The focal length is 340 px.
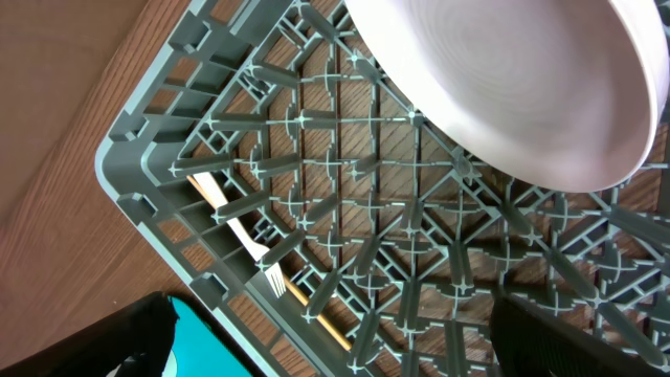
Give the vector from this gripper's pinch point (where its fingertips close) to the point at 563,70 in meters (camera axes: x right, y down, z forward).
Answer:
(0.112, -0.091, 0.068)

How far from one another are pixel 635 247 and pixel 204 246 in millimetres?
359

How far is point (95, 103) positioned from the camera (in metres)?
0.409

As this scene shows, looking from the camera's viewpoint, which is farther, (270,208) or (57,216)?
(57,216)

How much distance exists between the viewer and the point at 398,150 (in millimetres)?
309

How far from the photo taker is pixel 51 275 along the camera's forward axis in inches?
18.86

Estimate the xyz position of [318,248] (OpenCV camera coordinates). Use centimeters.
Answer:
(-1.4, 6.3, 34.8)

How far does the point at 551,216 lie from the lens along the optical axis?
27.4 cm

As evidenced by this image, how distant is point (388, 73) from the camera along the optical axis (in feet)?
0.826

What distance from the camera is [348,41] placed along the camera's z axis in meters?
0.301

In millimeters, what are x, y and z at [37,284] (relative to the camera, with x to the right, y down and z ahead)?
(-431, 142, 491)

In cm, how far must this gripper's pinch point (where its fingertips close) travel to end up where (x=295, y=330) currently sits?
24.4

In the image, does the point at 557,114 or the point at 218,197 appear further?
the point at 218,197

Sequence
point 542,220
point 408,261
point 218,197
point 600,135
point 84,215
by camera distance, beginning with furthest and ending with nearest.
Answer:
point 84,215, point 218,197, point 408,261, point 542,220, point 600,135

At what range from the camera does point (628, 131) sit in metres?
0.141

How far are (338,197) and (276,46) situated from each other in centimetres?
15.7

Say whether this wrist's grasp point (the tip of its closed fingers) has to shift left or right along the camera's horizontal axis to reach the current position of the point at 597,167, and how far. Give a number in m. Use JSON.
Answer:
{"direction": "right", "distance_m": 0.130}

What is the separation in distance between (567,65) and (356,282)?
0.241 m

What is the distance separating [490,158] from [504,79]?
5.0 cm

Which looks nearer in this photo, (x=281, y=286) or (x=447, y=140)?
(x=447, y=140)

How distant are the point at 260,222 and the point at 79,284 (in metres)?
0.314

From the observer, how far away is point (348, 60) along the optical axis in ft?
1.007

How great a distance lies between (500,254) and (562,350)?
241mm

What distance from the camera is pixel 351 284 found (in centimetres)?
33.7

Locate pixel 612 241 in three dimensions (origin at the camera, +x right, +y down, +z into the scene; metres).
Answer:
(0.221, 0.043, 0.264)

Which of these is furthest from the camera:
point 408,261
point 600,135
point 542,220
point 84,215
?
point 84,215

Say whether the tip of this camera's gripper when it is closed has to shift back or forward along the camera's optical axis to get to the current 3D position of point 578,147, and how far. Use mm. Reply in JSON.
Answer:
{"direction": "forward", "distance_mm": 78}
